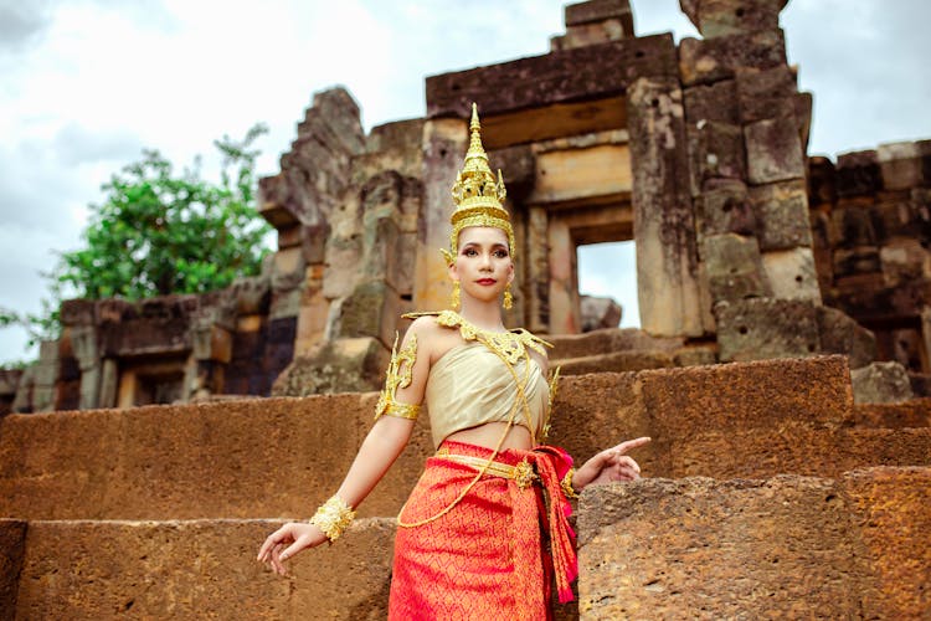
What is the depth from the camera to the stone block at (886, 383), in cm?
471.5
